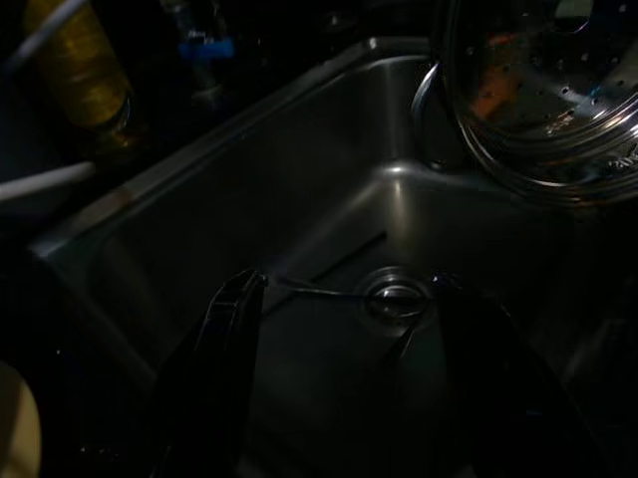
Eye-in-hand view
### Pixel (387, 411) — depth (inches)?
16.0in

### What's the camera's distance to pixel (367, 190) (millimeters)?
634mm

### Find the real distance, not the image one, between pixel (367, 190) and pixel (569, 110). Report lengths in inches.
16.0in

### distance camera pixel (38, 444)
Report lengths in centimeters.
17.2cm

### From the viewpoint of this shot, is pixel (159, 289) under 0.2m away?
No

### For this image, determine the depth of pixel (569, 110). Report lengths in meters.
0.235m

